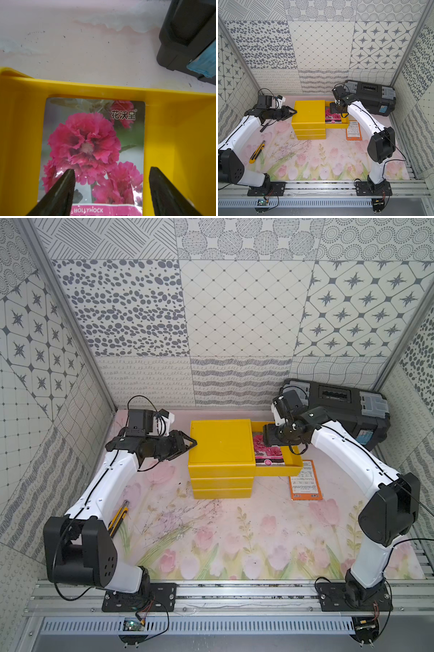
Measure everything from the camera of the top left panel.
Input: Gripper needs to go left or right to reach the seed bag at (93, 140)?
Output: Looks like left.
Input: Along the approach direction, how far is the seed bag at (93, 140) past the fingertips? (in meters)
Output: 0.037 m.
